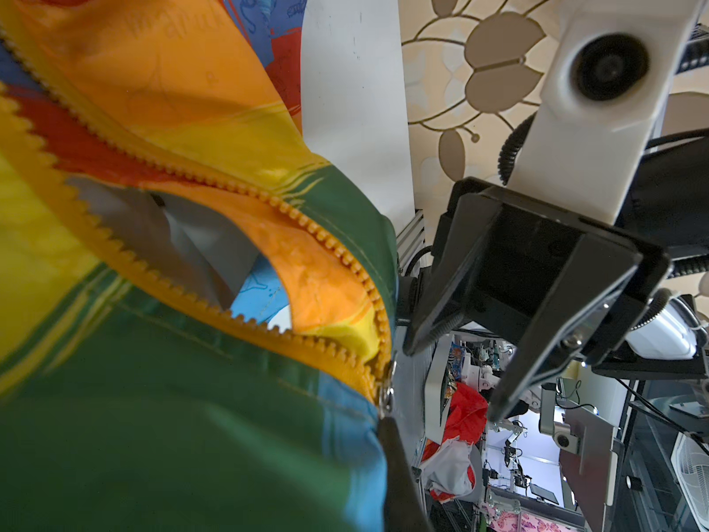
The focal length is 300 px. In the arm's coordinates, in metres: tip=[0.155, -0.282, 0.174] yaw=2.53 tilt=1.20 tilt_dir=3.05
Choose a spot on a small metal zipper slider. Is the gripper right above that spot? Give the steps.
Small metal zipper slider: at (385, 393)
Where the gripper would land: (89, 369)
Gap right in the image ~ 0.003 m
Gap up in the image ~ 0.013 m (measured parallel to the ground, though from here the point appears below the landing spot)
Image right, in the arm's axes = (cos(yaw), sin(yaw)) = (cos(2.53), sin(2.53)) = (-0.819, 0.574)
Image up, in the arm's axes = (-sin(yaw), cos(yaw)) = (-0.574, -0.819)
Move = gap right * image right + gap up * image up = 0.003 * (-0.819, 0.574) + 0.013 * (-0.574, -0.819) = (-0.010, -0.009) m
Goal = tip + move = (0.155, -0.282) + (-0.010, -0.009) = (0.145, -0.291) m
Distance to move = sqrt((-0.010)**2 + (-0.009)**2) = 0.013 m
Lined up (within 0.02 m)? 0.013 < 0.02, so yes
